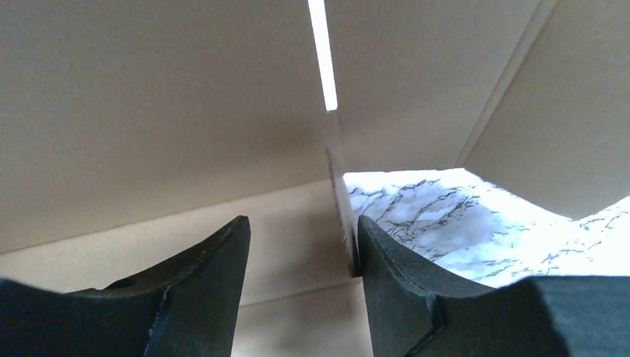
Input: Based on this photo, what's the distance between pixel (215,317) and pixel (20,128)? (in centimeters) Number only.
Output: 10
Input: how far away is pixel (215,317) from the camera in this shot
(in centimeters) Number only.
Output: 10
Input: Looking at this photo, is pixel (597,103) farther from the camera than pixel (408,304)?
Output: yes
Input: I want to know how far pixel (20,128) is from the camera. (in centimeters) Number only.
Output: 12
